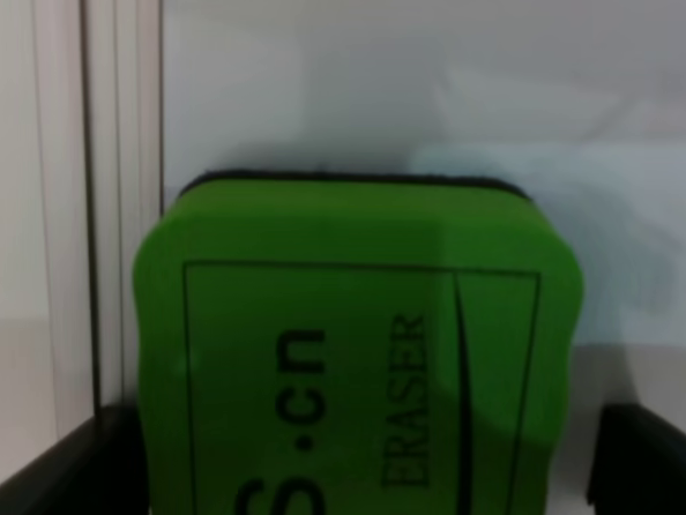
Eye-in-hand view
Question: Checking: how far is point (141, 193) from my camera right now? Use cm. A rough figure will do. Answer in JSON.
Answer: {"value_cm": 12}

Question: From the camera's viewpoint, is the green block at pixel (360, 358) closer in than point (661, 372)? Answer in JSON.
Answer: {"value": true}

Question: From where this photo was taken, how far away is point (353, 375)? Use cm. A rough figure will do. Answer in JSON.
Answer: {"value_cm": 10}

